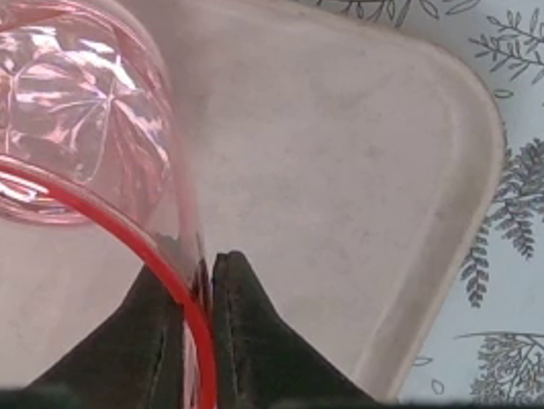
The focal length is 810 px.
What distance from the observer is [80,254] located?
19.6cm

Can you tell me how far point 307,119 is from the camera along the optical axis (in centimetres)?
20.5

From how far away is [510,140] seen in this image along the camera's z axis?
0.216 metres

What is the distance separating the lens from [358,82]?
200 millimetres

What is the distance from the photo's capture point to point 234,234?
220 mm

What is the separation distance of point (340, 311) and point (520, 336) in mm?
57

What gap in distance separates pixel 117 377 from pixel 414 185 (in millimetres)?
143

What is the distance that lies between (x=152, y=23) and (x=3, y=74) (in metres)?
0.041

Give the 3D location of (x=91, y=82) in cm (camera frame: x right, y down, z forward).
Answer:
(-3.9, -2.6, 16.8)

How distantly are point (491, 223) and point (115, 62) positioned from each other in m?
0.115

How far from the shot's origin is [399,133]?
20.8 cm

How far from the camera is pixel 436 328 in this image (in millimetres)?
244

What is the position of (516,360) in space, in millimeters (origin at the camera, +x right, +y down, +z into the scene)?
(74, 47, 253)

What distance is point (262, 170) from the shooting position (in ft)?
0.692

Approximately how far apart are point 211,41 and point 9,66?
5.0cm

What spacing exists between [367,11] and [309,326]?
9.3cm

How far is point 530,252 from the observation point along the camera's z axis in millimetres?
234

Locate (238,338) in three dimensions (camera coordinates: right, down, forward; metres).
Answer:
(-0.004, 0.016, 0.100)
